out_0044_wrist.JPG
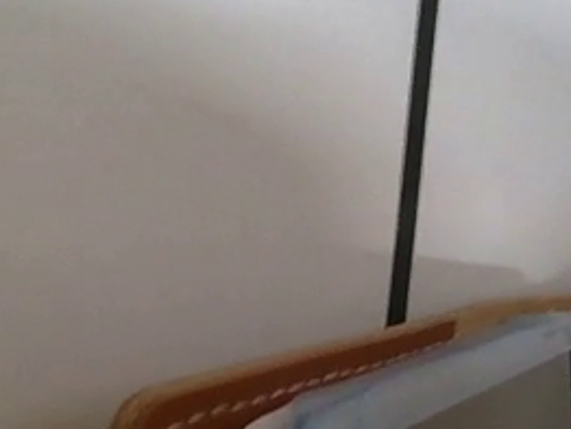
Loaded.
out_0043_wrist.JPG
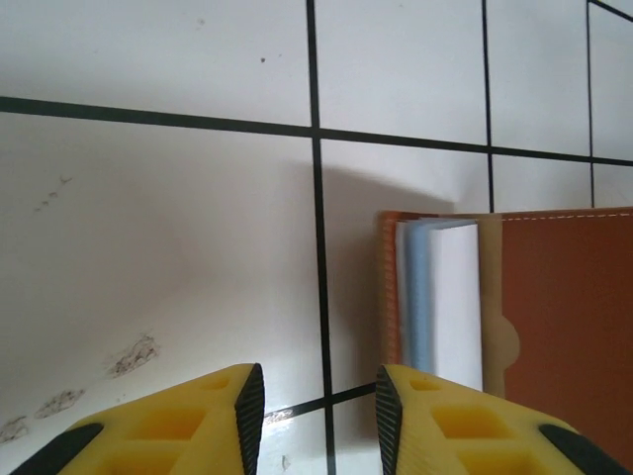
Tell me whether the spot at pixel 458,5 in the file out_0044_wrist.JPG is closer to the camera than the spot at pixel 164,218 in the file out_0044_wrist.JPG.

no

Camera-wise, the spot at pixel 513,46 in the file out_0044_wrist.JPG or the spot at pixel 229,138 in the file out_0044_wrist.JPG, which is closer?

the spot at pixel 229,138 in the file out_0044_wrist.JPG

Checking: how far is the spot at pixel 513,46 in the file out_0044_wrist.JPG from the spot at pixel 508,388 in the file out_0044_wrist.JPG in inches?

about 2.2 inches

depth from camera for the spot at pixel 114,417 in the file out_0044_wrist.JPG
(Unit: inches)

about 3.5 inches

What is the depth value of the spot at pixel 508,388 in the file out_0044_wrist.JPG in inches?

about 4.2 inches

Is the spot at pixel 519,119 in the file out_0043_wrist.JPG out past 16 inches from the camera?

no

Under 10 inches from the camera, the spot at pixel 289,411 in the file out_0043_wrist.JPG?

yes

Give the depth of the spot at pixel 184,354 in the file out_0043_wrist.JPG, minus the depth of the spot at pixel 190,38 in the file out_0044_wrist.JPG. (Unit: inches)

0.8 inches

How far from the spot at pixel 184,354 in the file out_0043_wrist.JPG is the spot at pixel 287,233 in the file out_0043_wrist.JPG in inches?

about 2.0 inches

